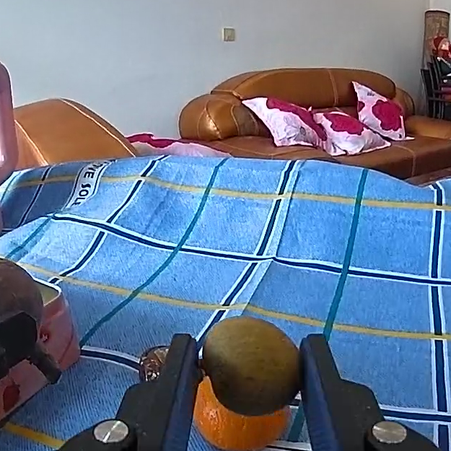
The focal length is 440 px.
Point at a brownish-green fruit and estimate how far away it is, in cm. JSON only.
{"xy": [249, 361], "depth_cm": 10.8}
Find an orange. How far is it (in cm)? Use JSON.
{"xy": [229, 430], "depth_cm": 18.8}
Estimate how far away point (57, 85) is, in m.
2.149
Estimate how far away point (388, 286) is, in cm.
34.2
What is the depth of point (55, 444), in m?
0.194
